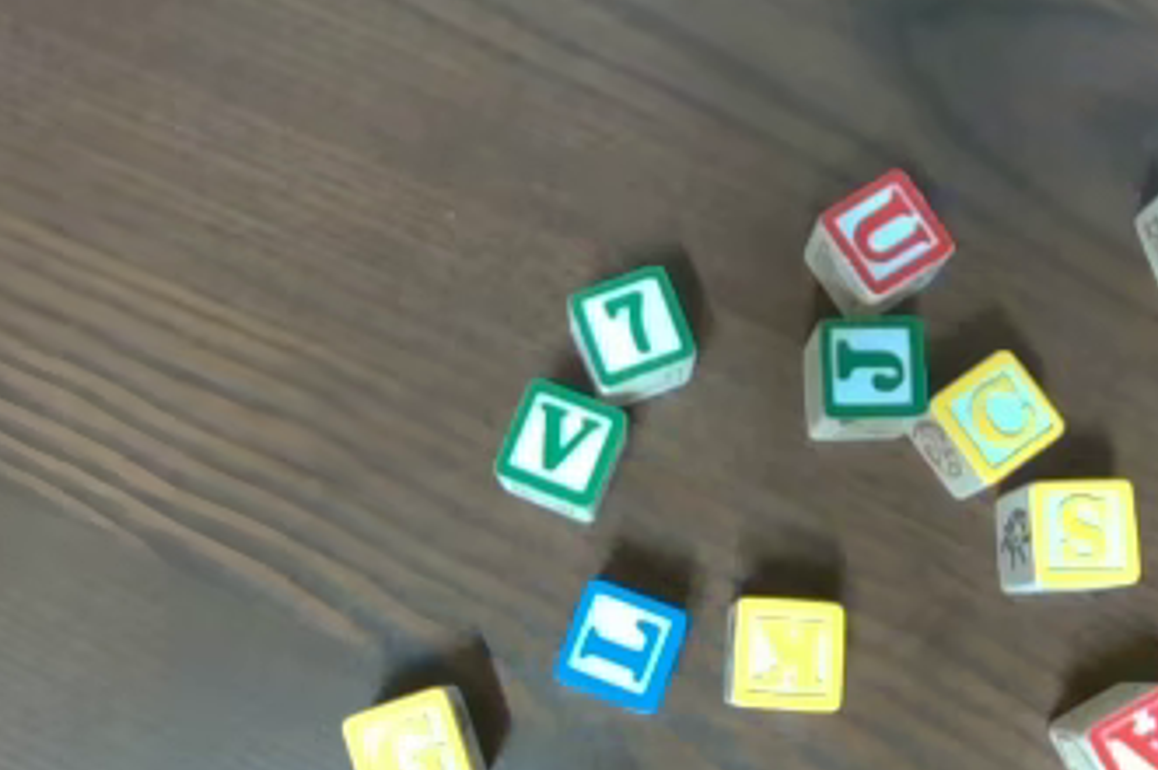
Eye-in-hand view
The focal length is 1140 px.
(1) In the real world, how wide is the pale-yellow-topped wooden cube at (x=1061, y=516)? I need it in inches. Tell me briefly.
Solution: The estimated width of the pale-yellow-topped wooden cube at (x=1061, y=516) is 1.5 inches.
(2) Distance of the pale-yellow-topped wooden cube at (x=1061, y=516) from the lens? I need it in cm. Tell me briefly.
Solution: In this image, the depth of the pale-yellow-topped wooden cube at (x=1061, y=516) is roughly 32.1 centimetres.
